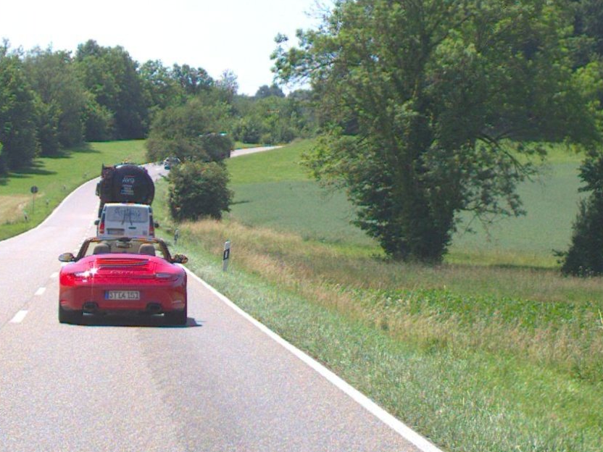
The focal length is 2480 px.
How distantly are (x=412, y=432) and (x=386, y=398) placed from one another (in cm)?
329

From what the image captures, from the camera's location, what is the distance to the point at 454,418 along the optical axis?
60.4 feet

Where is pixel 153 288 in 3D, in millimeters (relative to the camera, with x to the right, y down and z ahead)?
(-2034, 854, 33968)

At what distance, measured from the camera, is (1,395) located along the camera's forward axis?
21079 millimetres

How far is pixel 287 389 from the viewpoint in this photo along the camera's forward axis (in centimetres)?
2228

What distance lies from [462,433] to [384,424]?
1.42 meters

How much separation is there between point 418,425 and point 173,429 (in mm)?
1934

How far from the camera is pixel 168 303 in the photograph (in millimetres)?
34192

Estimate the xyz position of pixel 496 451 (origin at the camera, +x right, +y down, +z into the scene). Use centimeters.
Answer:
(125, 143, 1595)

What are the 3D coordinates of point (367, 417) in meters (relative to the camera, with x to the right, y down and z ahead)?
(0.51, 1.48, 19.33)

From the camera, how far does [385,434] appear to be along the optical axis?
58.8 feet

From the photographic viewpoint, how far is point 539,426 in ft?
59.3

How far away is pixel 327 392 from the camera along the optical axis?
863 inches

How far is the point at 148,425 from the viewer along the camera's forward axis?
59.6 feet

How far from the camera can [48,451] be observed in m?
16.1
